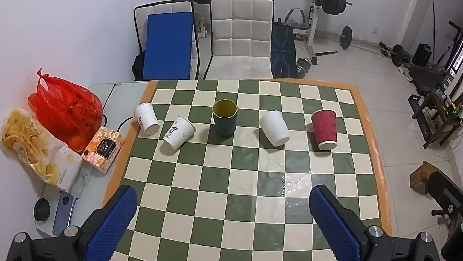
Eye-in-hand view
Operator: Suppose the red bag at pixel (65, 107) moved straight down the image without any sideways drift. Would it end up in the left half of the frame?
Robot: yes
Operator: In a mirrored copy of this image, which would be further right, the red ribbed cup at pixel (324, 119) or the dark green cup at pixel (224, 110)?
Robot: the dark green cup
